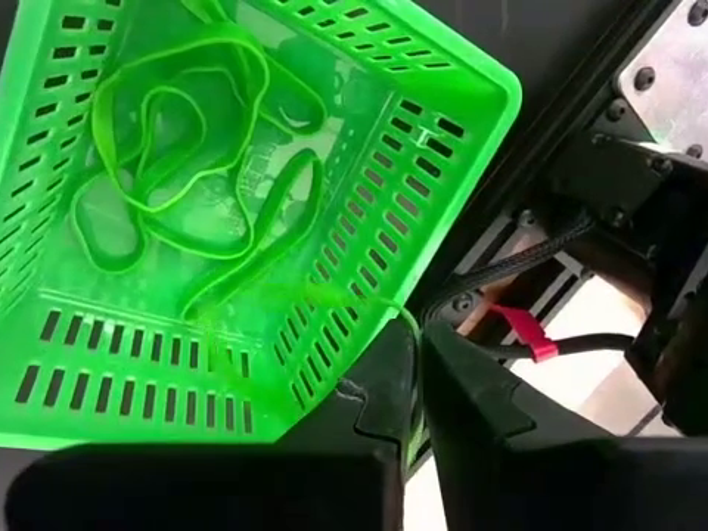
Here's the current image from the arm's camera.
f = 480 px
How far off is the point at 146,137 from whoever took this picture (meters)? -> 0.157
Compute the depth of the point at 39,354 in camera coordinates. I need it in meters. -> 0.155
How far off is the point at 421,372 from whoever took this picture (meters)? -> 0.095
Estimate how far from the lens the point at 170,58 is. I need it in meters. -> 0.148
